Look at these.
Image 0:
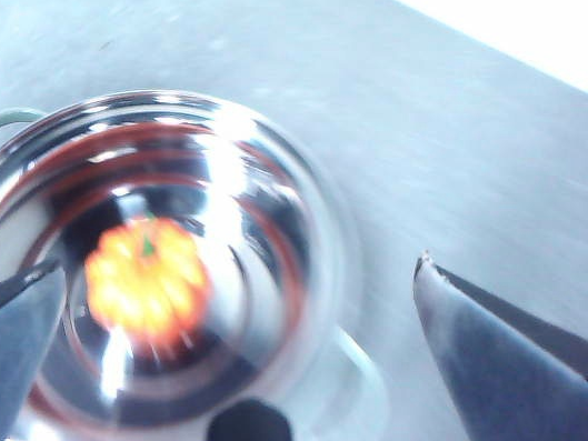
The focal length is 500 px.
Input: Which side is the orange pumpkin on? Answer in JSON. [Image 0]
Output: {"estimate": "left"}
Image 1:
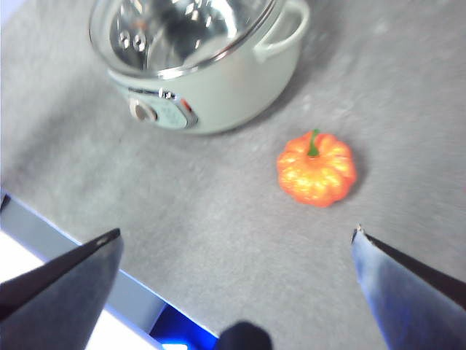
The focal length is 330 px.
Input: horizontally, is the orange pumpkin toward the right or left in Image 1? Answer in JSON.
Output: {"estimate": "right"}
